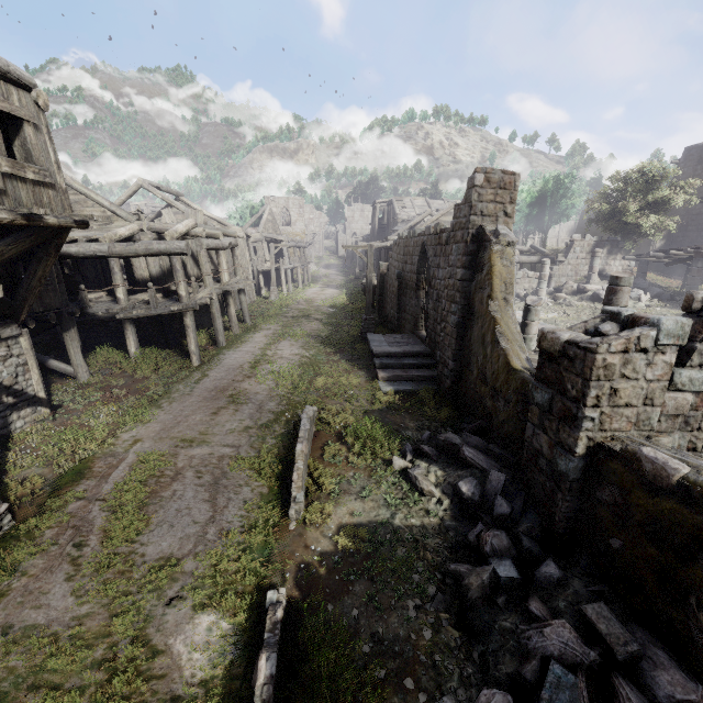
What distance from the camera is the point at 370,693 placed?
4.23 metres

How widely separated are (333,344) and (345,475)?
9356 mm

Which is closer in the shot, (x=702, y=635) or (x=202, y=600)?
(x=702, y=635)

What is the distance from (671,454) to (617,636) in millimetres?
2461

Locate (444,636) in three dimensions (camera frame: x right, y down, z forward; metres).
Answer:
(1.36, 4.19, 5.17)

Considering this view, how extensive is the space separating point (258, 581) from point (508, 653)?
3789mm

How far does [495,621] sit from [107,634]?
559 cm

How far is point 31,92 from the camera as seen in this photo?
7973 millimetres

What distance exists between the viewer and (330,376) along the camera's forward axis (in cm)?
1362

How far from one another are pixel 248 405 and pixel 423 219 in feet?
108

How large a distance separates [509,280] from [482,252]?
3.73 ft

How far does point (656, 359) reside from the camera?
17.4 feet

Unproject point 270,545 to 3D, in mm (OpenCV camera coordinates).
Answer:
(-1456, 3497, 6340)

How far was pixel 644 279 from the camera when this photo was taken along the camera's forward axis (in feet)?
74.7

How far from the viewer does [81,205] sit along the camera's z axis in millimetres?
15055

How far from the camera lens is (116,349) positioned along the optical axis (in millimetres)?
16203

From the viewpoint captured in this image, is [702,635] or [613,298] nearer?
[702,635]

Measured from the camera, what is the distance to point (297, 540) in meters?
6.62

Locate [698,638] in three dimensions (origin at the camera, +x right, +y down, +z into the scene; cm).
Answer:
(413, 343, 419)

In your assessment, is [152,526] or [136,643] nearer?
[136,643]

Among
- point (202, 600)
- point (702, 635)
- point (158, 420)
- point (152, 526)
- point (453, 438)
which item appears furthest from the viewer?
point (158, 420)

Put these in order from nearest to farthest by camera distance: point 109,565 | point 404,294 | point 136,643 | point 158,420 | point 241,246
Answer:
point 136,643 < point 109,565 < point 158,420 < point 404,294 < point 241,246

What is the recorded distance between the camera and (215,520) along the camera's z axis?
265 inches
